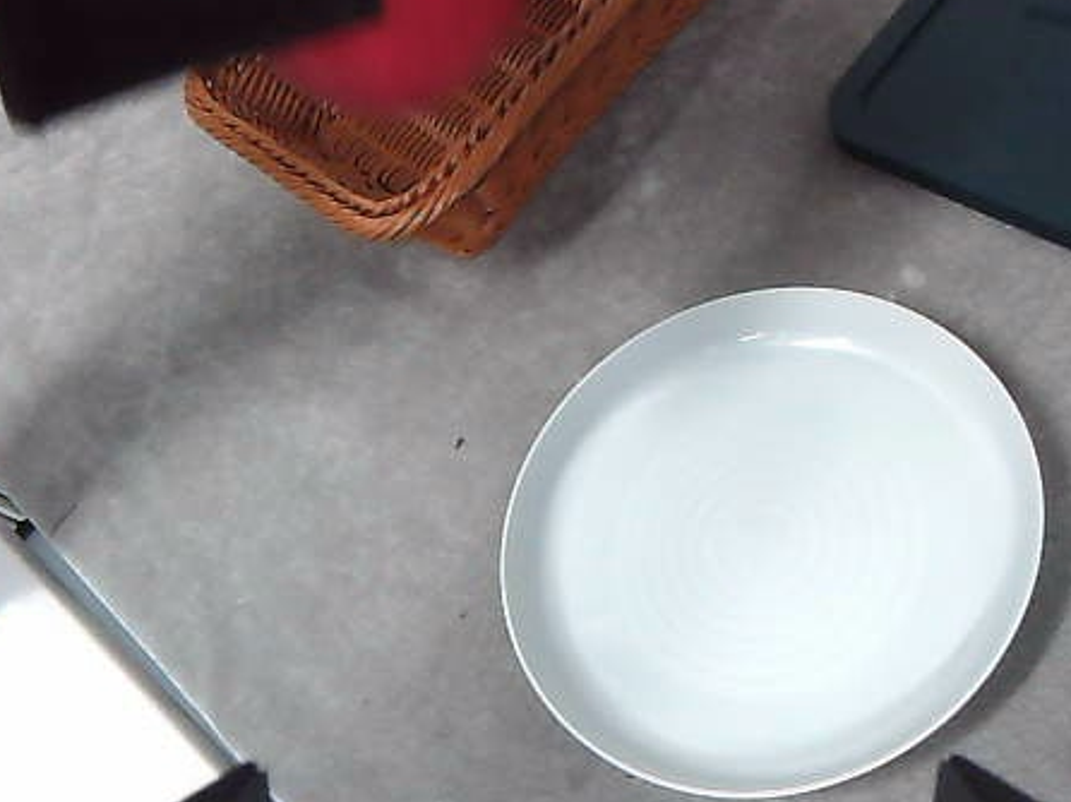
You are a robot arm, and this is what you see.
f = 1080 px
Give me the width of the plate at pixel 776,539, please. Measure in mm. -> 184 mm.
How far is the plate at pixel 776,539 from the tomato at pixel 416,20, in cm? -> 19.9 cm.
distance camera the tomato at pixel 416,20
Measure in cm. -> 26.4 cm.
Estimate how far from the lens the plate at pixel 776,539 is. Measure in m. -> 0.376 m.
